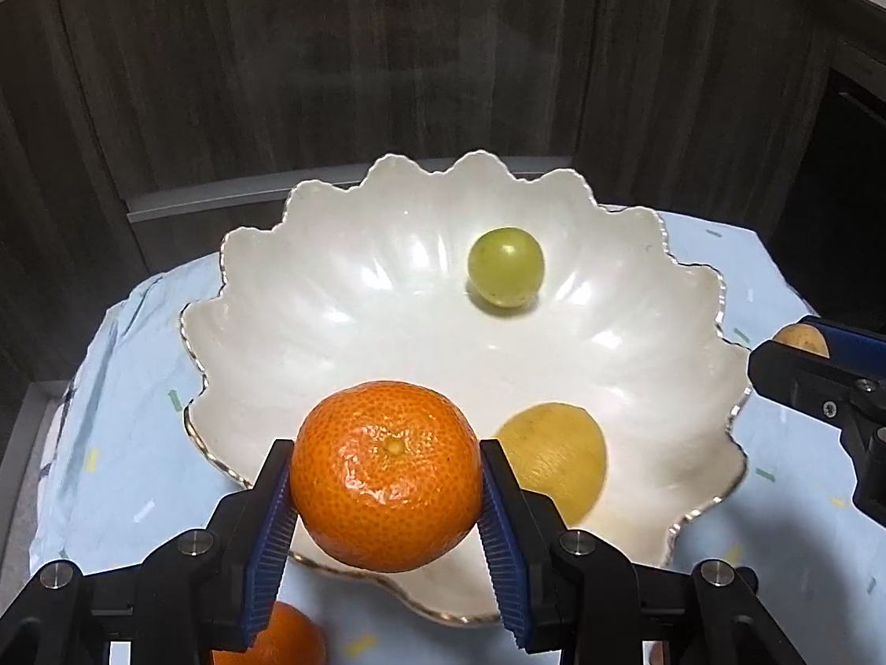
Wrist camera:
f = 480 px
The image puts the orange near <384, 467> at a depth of 9.3 cm.
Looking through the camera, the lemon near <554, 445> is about 17.9 cm away.
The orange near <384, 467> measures 4.1 cm across.
